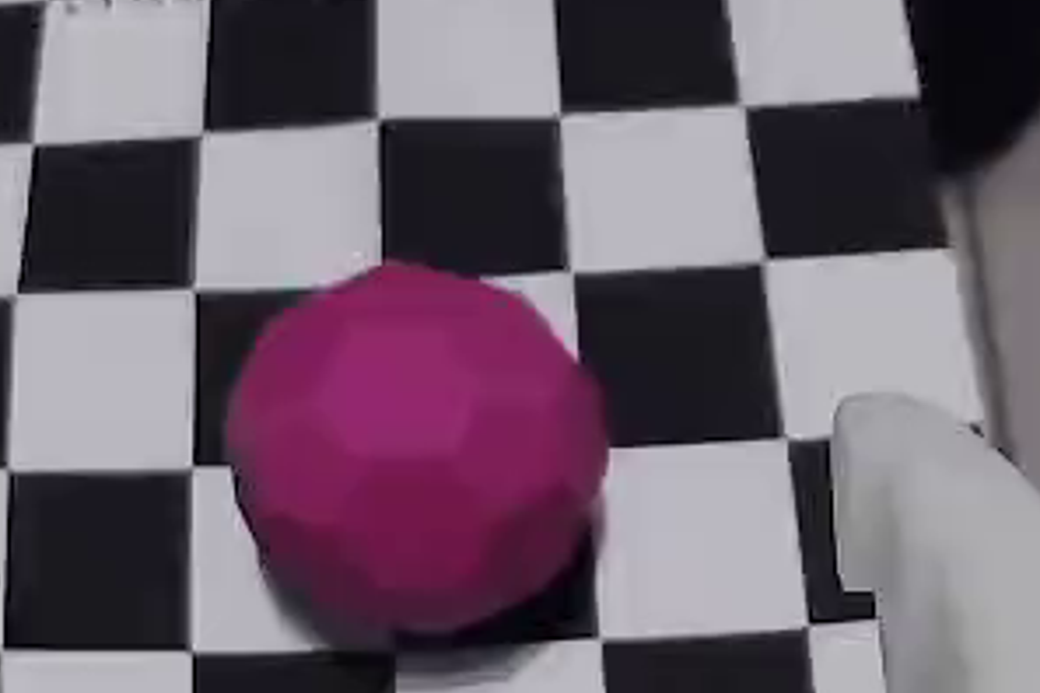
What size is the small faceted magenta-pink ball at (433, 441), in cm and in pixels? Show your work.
Physical span ≈ 3.2 cm
Edges: (254, 525), (584, 371)
Apparent span = √((584 − 254)² + (525 − 371)²) = 364 px
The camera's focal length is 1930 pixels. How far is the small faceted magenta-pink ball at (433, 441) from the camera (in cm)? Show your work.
Distance from the camera = focal length × physical span ÷ apparent span = 1930 × 3.2 ÷ 364 = 17.0 cm
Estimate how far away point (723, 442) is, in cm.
19.1
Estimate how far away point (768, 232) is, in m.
0.204
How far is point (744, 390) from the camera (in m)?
0.194
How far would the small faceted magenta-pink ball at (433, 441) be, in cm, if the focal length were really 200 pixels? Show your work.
Distance from the camera = focal length × physical span ÷ apparent span = 200 × 3.2 ÷ 364 = 1.8 cm
